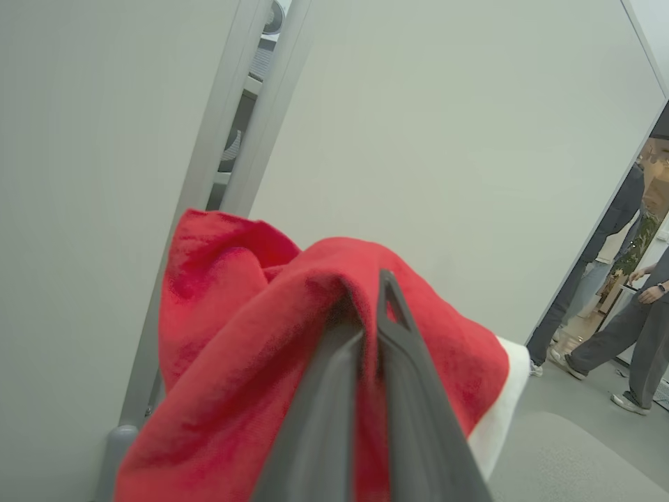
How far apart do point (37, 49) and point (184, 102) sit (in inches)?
5.21

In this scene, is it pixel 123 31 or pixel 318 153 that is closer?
pixel 123 31

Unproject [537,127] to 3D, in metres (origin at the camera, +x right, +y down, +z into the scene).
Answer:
(0.408, -0.249, 0.653)

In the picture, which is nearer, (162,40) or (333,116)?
(162,40)

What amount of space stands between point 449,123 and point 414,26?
0.16m

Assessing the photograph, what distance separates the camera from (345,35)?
17.01 inches

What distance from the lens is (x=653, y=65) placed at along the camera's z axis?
76.6 centimetres

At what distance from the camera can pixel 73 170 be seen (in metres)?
0.38

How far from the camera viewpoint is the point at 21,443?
1.494 feet

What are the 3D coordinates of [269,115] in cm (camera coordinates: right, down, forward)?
(-8.3, -17.3, 44.2)

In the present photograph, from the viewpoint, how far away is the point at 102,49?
344mm

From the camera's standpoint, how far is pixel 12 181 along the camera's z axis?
356mm

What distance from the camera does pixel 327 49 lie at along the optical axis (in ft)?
1.41

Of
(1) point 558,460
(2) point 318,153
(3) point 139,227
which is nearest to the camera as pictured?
(3) point 139,227

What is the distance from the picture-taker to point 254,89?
16.69 inches

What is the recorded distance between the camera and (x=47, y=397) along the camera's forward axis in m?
0.45

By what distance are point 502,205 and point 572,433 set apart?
1.847ft

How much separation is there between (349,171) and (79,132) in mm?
327

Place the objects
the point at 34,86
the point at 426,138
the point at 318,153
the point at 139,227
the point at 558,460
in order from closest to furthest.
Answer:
the point at 34,86 → the point at 139,227 → the point at 318,153 → the point at 426,138 → the point at 558,460

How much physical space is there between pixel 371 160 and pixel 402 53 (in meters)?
0.15

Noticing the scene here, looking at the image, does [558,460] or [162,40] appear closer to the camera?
[162,40]

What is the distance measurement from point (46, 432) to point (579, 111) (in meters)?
1.10

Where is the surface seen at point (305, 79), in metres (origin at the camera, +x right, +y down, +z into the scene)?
(-0.037, -0.219, 0.436)
